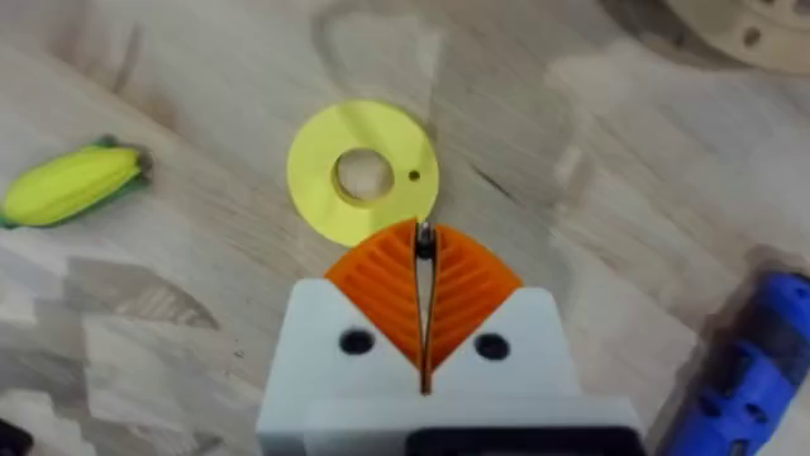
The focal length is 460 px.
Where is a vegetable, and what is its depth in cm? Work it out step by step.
Location: (71, 184)
Endpoints: (60, 156), (85, 212)
Size in the image = √((85 − 60)² + (212 − 156)²) = 61 px
Actual size ≈ 3.5 cm
Distance from the camera = focal length × actual size / size in the image = 460 × 3.5 / 61 = 26.4 cm
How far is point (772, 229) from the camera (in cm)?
30.7
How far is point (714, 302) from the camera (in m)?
0.325
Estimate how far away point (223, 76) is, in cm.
27.7
